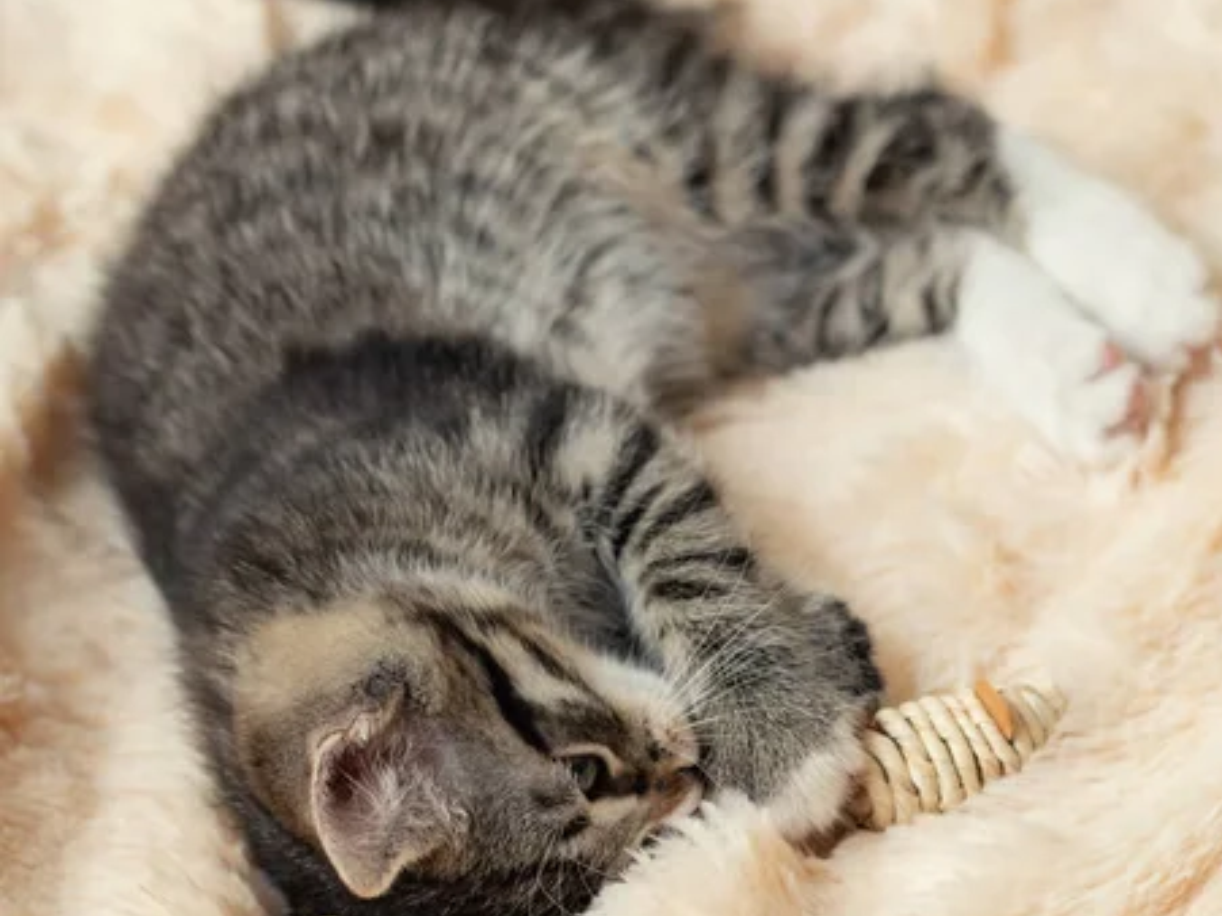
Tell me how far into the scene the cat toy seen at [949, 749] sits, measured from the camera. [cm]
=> 40.2 cm.
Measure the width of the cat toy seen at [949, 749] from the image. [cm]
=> 1.9 cm.
